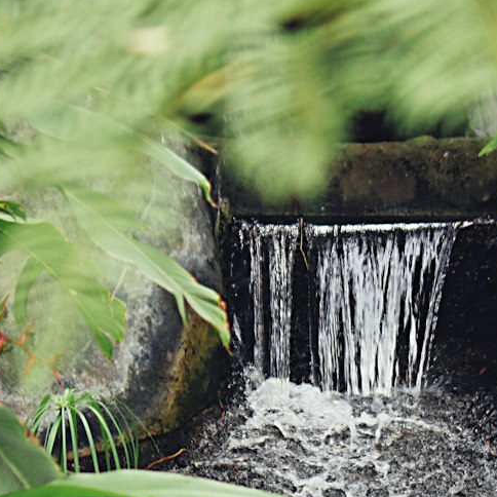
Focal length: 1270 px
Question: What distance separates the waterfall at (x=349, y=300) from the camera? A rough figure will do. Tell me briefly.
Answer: Looks like 3.5 m.

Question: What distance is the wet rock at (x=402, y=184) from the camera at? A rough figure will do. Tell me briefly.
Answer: 4.0 m or so.

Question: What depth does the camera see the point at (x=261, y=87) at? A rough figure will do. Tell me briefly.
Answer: Maybe 1.0 m.

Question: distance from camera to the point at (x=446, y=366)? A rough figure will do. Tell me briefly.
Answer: About 3.5 m from the camera.

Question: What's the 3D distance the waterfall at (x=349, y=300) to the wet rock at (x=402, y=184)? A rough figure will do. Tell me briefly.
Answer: Best guess: 0.7 m.

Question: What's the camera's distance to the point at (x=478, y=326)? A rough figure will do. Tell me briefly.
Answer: Roughly 3.5 m from the viewpoint.

